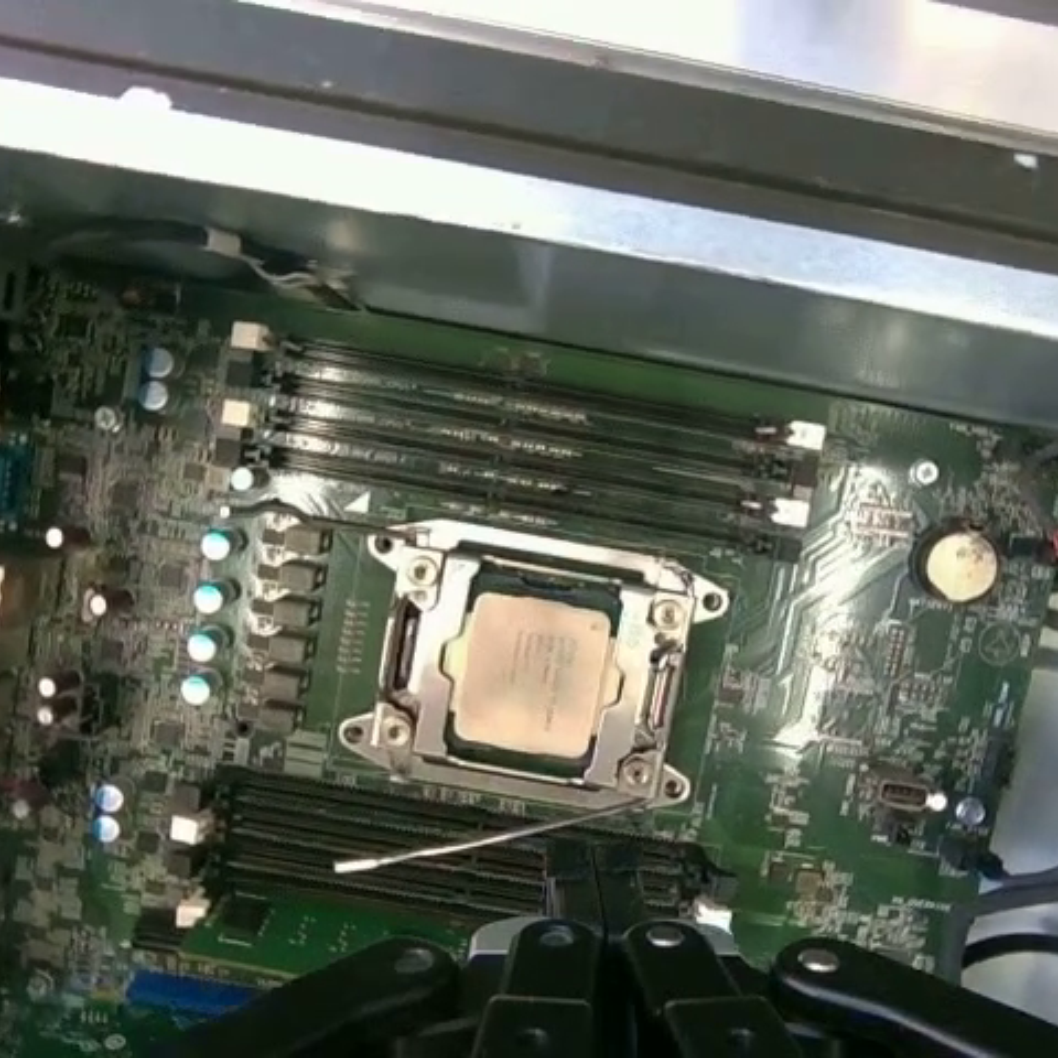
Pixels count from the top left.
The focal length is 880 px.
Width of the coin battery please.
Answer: About 2.5 cm.
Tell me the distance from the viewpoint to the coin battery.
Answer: About 24.2 cm.
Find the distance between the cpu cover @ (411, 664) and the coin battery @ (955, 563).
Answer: About 15.4 cm.
